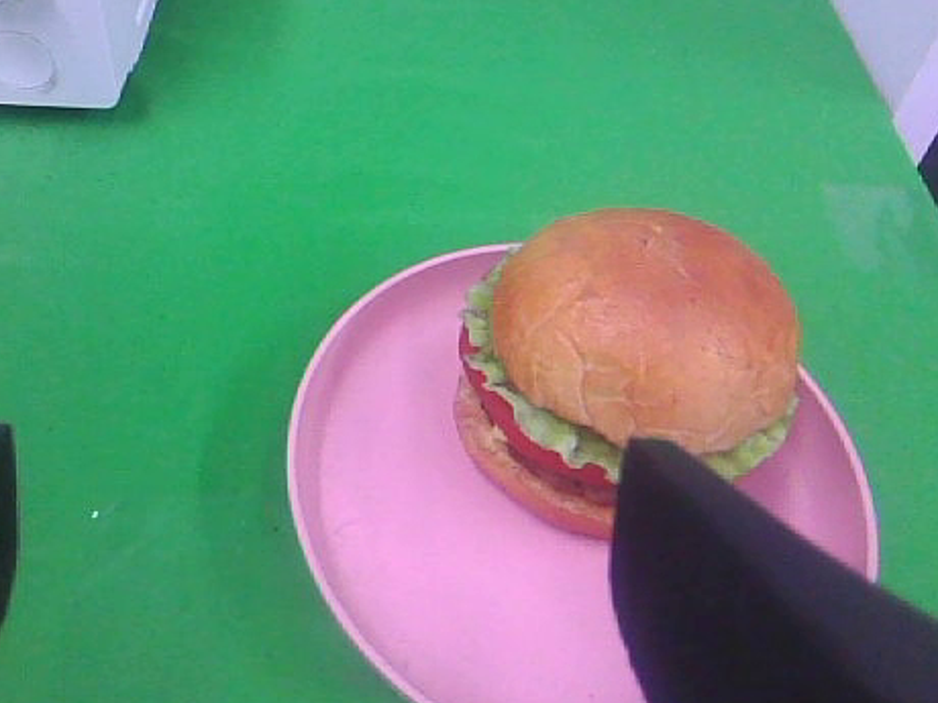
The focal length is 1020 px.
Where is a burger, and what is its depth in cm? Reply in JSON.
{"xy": [633, 322], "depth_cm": 35.1}
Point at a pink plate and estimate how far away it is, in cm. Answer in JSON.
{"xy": [474, 604], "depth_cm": 37.8}
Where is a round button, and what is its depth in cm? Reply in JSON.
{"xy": [15, 58], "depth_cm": 49.8}
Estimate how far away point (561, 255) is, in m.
0.371
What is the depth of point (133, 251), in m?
0.491
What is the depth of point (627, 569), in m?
0.121
